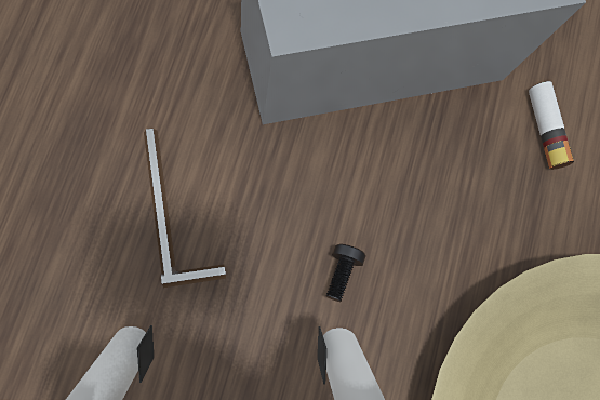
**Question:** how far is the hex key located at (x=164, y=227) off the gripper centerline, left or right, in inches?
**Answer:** 1.4 in left

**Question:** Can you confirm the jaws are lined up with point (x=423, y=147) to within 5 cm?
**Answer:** no

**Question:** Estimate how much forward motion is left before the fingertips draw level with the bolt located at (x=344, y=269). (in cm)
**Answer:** about 4.8 cm

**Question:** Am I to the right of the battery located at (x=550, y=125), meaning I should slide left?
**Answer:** no

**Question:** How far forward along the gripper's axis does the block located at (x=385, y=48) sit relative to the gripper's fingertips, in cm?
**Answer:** about 4.9 cm

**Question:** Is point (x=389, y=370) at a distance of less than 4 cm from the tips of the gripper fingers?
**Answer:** no

